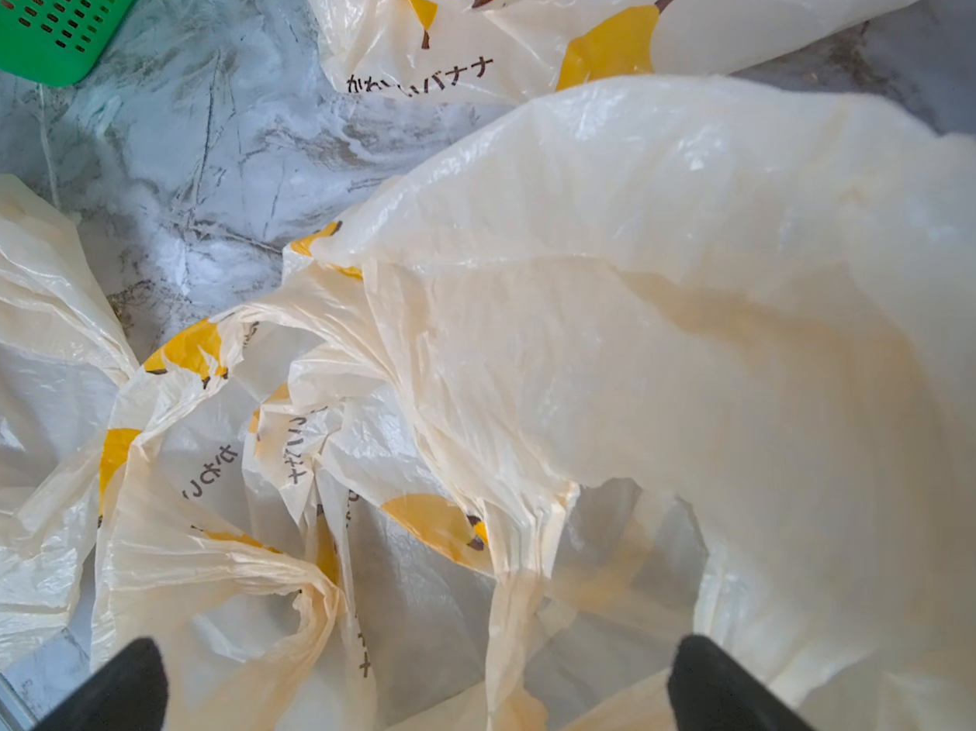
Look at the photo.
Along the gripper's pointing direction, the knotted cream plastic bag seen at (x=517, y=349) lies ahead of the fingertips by 72 millimeters.
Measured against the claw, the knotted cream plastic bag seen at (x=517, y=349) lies right.
